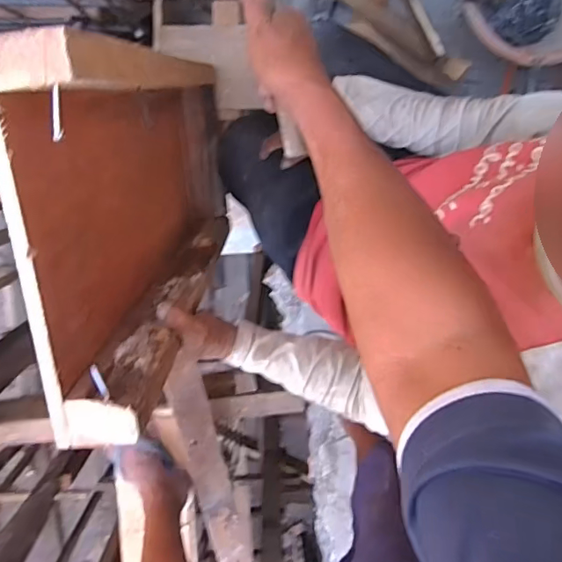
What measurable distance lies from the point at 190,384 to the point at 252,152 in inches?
18.20

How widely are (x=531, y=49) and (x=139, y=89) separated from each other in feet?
2.222

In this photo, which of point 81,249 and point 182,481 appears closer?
point 81,249

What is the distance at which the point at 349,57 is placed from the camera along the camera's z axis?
72.8 centimetres

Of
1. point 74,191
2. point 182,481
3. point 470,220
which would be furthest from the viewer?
point 182,481

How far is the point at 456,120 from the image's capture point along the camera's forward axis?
64.7 cm

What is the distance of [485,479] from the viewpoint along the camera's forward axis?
0.798 ft

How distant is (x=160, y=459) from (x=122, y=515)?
0.590 feet

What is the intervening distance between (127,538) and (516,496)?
1108 millimetres

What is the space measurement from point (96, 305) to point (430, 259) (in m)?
0.318

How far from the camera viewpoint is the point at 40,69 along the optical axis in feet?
1.007

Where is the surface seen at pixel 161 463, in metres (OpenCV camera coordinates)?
(-0.250, 0.370, 1.086)

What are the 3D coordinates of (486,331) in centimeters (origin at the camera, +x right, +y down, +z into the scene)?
(12.4, 2.8, 30.1)

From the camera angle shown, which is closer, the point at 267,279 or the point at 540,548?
the point at 540,548

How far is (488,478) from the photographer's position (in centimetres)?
24.3

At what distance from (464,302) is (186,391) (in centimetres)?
75.2

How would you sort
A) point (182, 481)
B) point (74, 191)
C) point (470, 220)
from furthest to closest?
point (182, 481), point (470, 220), point (74, 191)

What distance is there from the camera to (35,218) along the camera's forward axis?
1.206 feet

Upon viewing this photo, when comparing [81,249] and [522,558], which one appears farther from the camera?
[81,249]

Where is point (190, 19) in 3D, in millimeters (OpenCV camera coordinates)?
(-199, -578, 1016)

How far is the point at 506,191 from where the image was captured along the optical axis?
501mm

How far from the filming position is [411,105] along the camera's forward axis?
669 mm

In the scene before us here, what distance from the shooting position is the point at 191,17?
1015 mm
